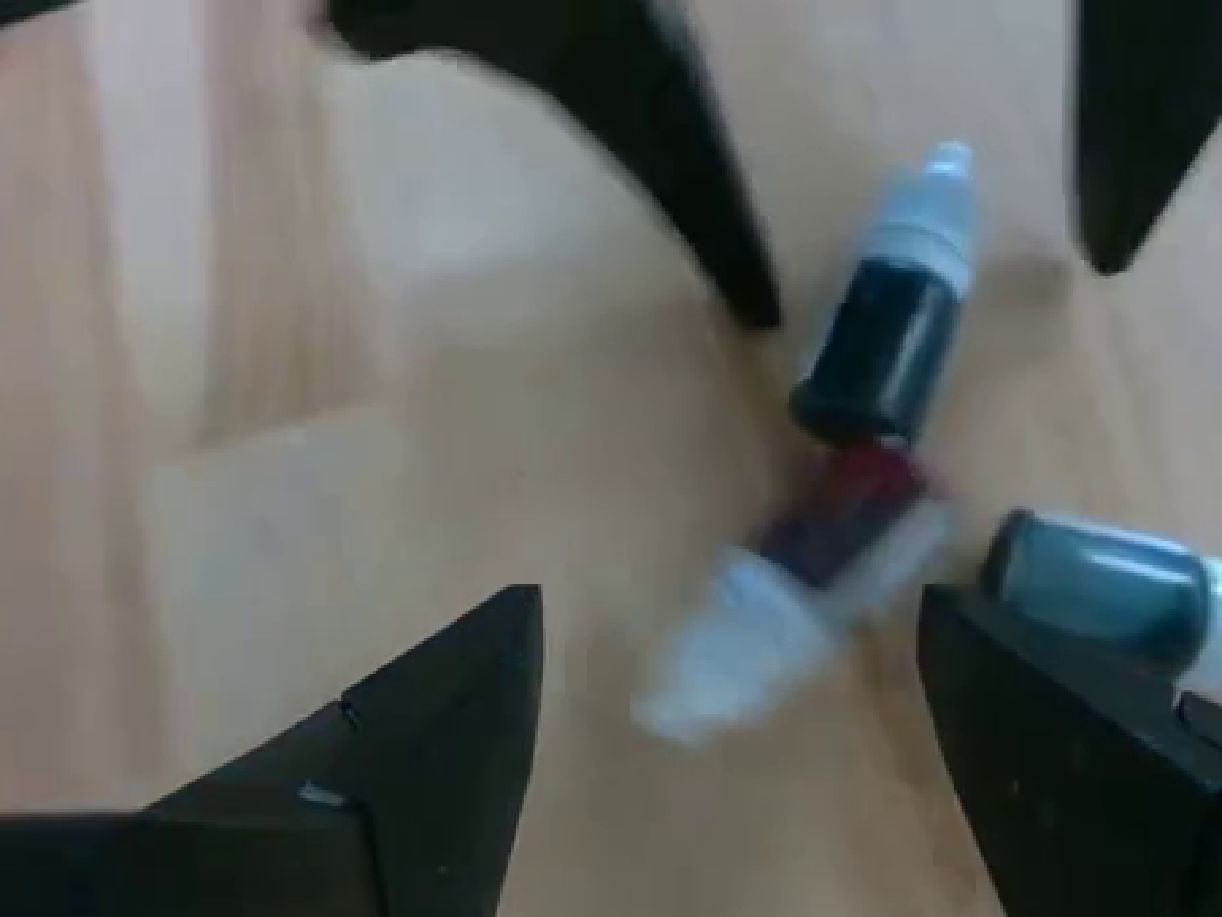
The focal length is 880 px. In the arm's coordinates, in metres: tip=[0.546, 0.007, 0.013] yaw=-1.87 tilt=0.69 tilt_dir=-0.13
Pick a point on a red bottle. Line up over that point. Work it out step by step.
Red bottle: pixel (823, 553)
Spot straight below the gripper: (756, 637)
Error right in the image: about 0.008 m
Error up in the image: about 0.010 m
Image right, in the arm's axes = (cos(yaw), sin(yaw)) = (cos(-1.87), sin(-1.87)) = (-0.295, -0.956)
Image up, in the arm's axes = (-sin(yaw), cos(yaw)) = (0.956, -0.295)
Move = error right * image right + error up * image up = 0.008 * (-0.295, -0.956) + 0.010 * (0.956, -0.295) = (0.007, -0.011) m
Target = tip + move = (0.546, 0.007) + (0.007, -0.011) = (0.553, -0.004) m
Length of the move = sqrt(0.007^2 + (-0.011)^2) = 0.013 m
Lined up already (within 0.02 m)? 0.013 < 0.02, so yes
